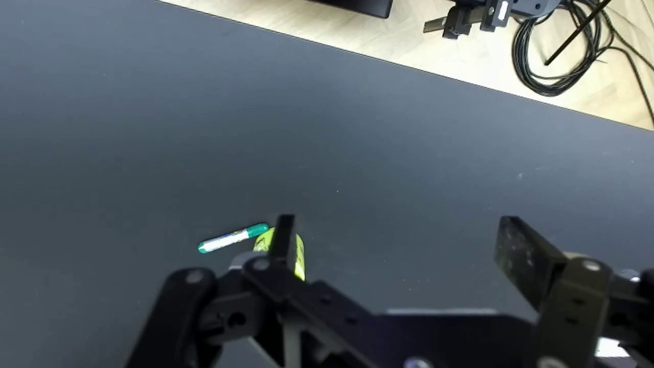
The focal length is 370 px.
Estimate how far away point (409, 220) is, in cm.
64.5
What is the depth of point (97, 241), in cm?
62.8
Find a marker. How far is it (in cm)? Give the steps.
Location: (216, 243)
Endpoints: (198, 249), (267, 226)
Apparent span = sqrt((267 - 198)^2 + (249 - 226)^2) = 73 px
Real span ≈ 11.9 cm
Distance = focal length * real span / apparent span = 370 * 11.9 / 73 = 60.3 cm
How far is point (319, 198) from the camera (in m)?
0.62
